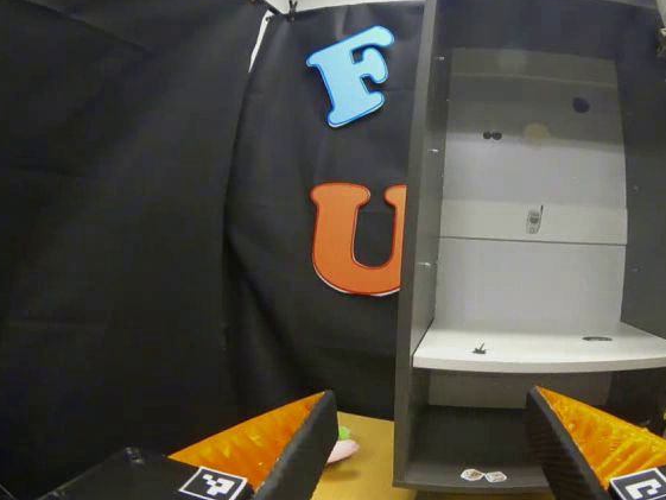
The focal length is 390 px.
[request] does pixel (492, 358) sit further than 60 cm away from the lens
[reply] No.
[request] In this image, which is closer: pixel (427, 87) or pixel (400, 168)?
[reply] The nearer one is pixel (427, 87).
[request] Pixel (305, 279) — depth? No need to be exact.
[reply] 92 cm, roughly.
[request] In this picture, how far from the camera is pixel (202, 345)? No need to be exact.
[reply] Pixel (202, 345) sits about 94 cm away.
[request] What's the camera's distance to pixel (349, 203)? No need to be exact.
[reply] Estimated at 88 cm.
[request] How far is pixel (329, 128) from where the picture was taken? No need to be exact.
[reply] It's roughly 91 cm from the lens.
